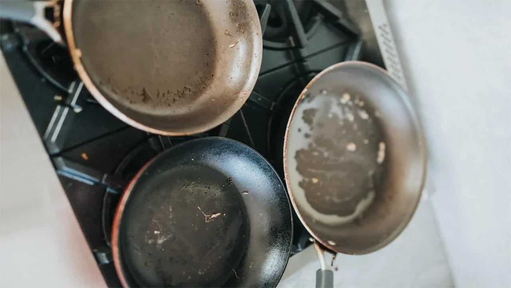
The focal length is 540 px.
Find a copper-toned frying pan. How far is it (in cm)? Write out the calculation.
Position in the image: (354, 160)
Endpoints: (329, 286), (355, 61)
Size in pixels = √((355 - 329)² + (286 - 61)²) = 226 px
Physical size ≈ 30.4 cm
Distance from the camera = focal length · physical size / size in pixels = 540 · 30.4 / 226 = 72.6 cm
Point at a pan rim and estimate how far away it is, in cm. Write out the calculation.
Position in the image: (420, 145)
Endpoints: (361, 62), (362, 254)
Size in pixels = √((362 - 361)² + (254 - 62)²) = 192 px
Physical size ≈ 25.2 cm
Distance from the camera = focal length · physical size / size in pixels = 540 · 25.2 / 192 = 70.9 cm
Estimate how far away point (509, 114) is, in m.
0.688
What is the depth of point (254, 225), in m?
0.640
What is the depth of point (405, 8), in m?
0.723
